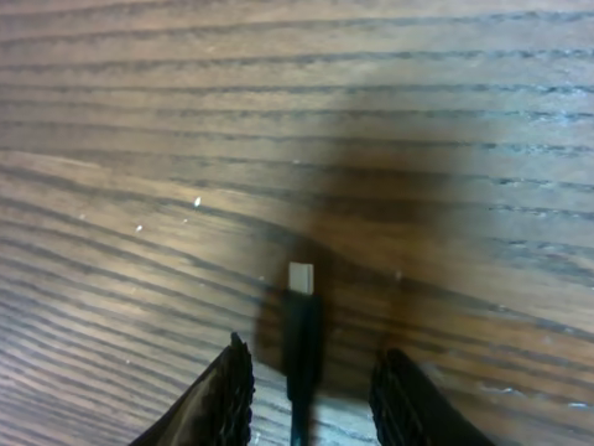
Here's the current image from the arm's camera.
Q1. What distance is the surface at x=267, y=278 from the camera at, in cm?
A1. 10.5 cm

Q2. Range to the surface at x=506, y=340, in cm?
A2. 8.9 cm

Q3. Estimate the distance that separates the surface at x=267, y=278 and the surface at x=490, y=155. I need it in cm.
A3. 6.1 cm

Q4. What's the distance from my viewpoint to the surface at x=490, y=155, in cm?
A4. 8.7 cm

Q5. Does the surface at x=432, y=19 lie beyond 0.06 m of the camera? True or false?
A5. true

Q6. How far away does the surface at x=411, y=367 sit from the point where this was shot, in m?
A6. 0.080 m

